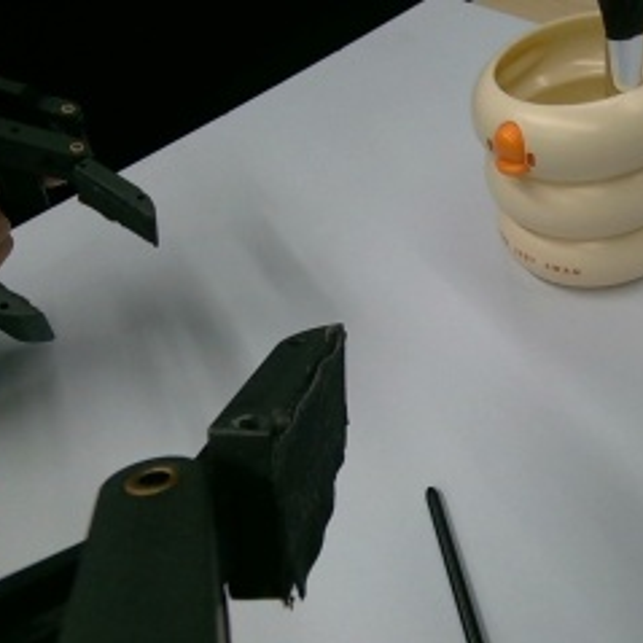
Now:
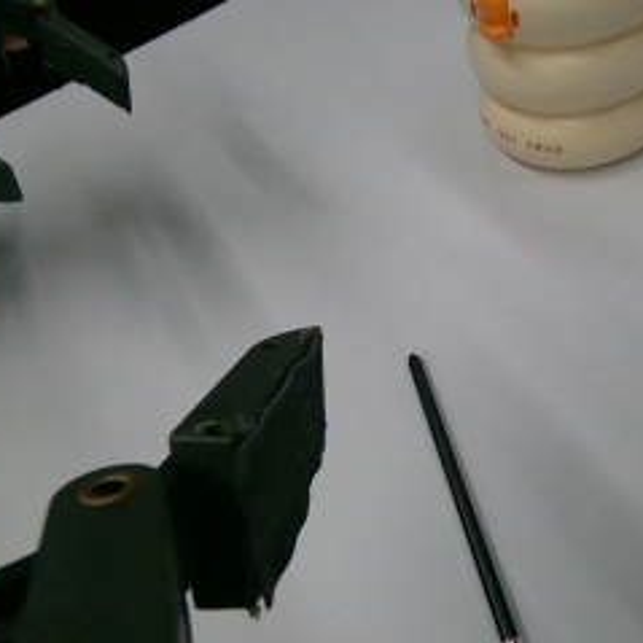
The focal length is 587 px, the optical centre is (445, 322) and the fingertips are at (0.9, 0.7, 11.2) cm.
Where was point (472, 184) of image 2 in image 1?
[492, 299]
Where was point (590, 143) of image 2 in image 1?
[609, 265]
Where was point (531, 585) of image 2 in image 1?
out of view
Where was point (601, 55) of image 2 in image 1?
[617, 187]
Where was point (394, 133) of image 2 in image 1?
[415, 241]
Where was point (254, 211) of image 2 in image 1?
[276, 314]
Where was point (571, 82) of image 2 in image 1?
[589, 210]
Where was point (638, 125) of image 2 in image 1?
out of view
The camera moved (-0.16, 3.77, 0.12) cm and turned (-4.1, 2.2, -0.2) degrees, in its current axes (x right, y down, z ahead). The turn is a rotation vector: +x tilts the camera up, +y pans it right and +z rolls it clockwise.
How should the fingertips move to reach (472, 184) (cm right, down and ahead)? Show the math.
Same point in image 1: (492, 299)
Lens distortion: small
Without the rotation = (492, 299) rotated by (4.1, -2.2, 0.2) degrees = (470, 257)
Parallax in y = 257 − 184 = 73 px
Pixels from centre = 257 − 322 = -65 px
Depth = (focal length × move down − pixels from centre × move ahead) / parallax = (587 × 3.77 − (-65) × 0.12) / 73 = (2212.99 − (-7.8)) / 73 = 2220.79 / 73 = 30.4 cm
Right of the camera = (x − centre x) × depth / focal length = (472 − 445) × 30.4 / 587 = 1.4 cm
Down from the camera = (y − centre y) × depth / focal length = (184 − 322) × 30.4 / 587 = -7.1 cm
From the fingertips = (right, down, depth) − fingertips = (1.4, -7.1, 30.4) − (0.9, 0.7, 11.2) = (0.5, -7.8, 19.2) cm
Is that point where the fingertips would close? no
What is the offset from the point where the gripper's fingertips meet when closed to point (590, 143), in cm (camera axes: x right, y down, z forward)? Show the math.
Same point in image 1: (609, 265)
Lens distortion: small
Without the rotation = (609, 265) rotated by (4.1, -2.2, 0.2) degrees = (587, 224)
Parallax in y = 224 − 143 = 81 px
Pixels from centre = 224 − 322 = -98 px
Depth = (focal length × move down − pixels from centre × move ahead) / parallax = (587 × 3.77 − (-98) × 0.12) / 81 = (2212.99 − (-11.76)) / 81 = 2224.75 / 81 = 27.5 cm
Right of the camera = (x − centre x) × depth / focal length = (590 − 445) × 27.5 / 587 = 6.8 cm
Down from the camera = (y − centre y) × depth / focal length = (143 − 322) × 27.5 / 587 = -8.4 cm
From the fingertips = (right, down, depth) − fingertips = (6.8, -8.4, 27.5) − (0.9, 0.7, 11.2) = (5.9, -9.1, 16.3) cm
Is that point where the fingertips would close? no
